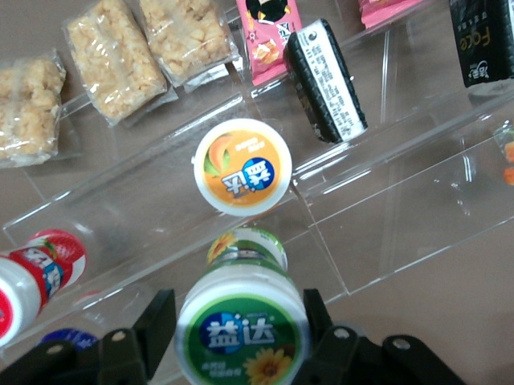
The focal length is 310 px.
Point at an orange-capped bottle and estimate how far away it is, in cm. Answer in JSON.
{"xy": [242, 168], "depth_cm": 17.0}
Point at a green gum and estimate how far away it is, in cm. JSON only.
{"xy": [242, 332], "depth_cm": 12.1}
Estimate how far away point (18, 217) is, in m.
0.34
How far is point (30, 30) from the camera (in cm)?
31.2
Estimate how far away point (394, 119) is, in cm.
33.4
